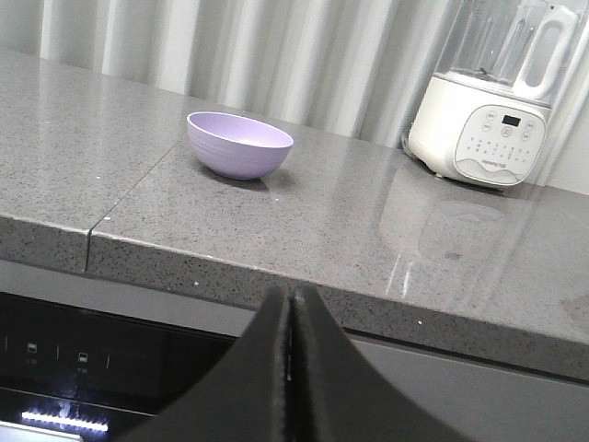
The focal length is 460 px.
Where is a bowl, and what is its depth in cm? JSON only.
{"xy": [240, 147], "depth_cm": 52.3}
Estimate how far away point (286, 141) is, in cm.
60.7
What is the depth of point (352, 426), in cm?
6.1
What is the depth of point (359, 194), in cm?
65.5
